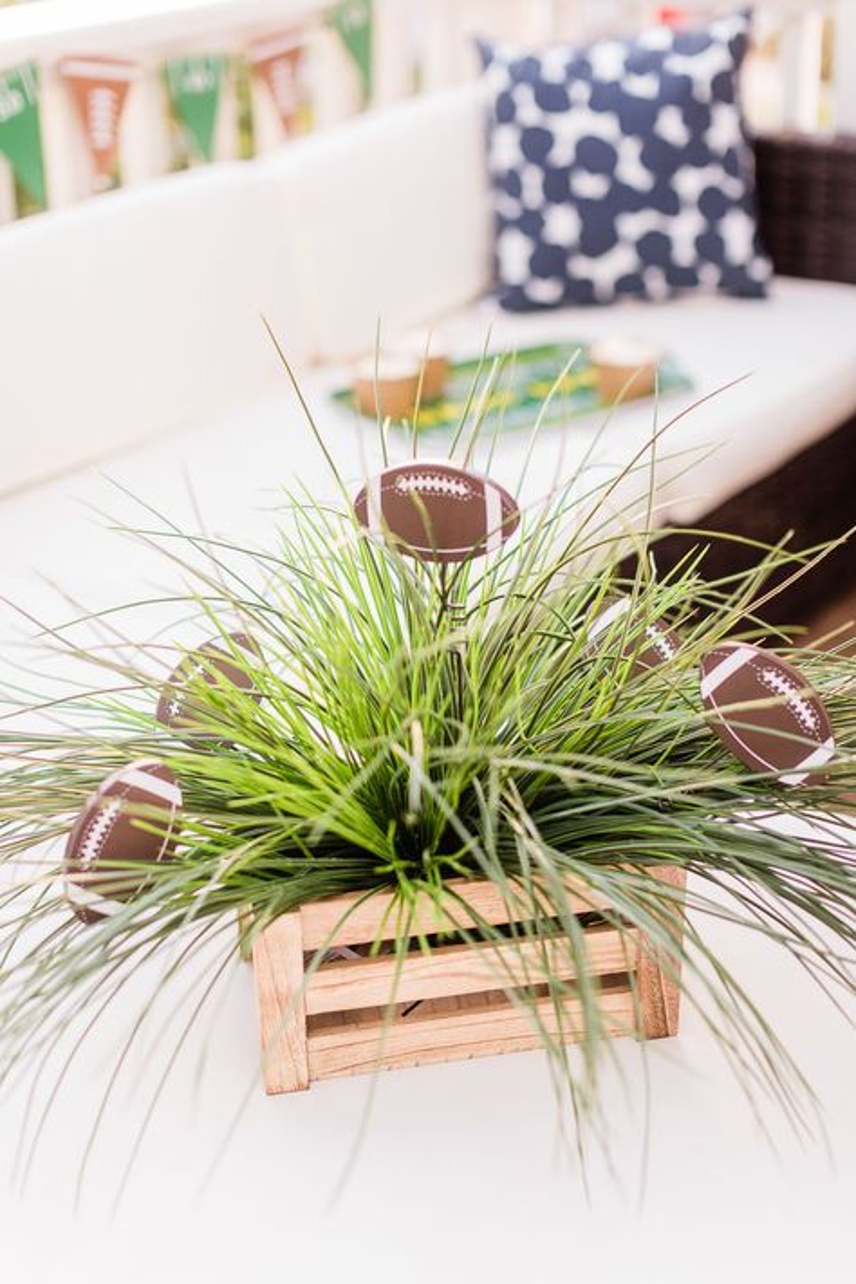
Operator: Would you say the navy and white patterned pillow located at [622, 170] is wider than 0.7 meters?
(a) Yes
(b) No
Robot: b
